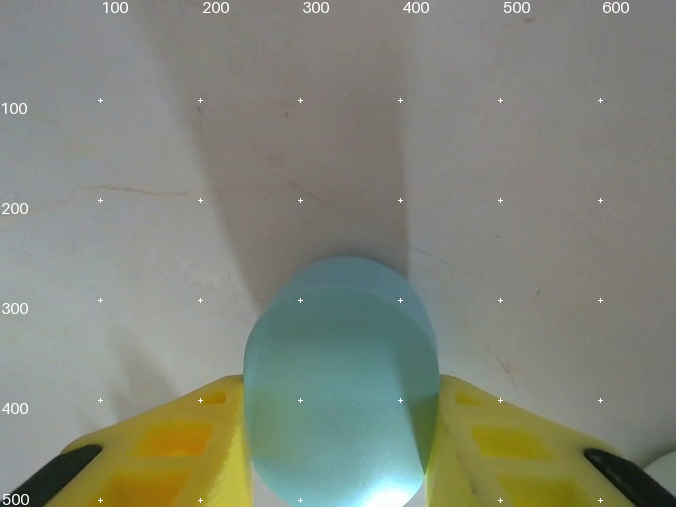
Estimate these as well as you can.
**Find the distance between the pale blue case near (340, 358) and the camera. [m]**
0.078 metres

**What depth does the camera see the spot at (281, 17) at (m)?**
0.087 metres

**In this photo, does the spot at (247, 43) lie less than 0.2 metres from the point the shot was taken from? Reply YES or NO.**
YES

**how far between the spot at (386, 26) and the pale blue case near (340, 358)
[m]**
0.067 metres

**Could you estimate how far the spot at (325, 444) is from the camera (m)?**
0.082 metres

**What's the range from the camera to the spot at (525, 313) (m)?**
0.100 metres

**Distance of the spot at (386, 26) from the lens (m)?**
0.085 metres

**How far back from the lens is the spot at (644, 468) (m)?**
0.108 metres

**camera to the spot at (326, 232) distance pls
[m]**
0.100 metres

